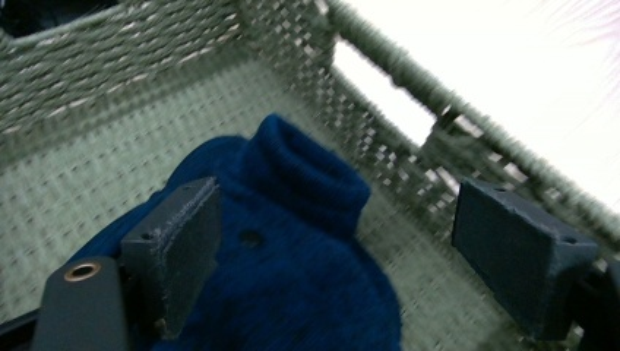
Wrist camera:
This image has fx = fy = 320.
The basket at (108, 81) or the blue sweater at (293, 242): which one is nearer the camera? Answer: blue sweater
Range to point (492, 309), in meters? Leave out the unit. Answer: 0.195
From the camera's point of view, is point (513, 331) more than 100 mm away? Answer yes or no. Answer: Yes
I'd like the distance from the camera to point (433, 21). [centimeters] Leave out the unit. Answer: 34.6
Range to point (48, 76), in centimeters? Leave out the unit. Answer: 24.1
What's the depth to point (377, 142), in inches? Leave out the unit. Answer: 8.2
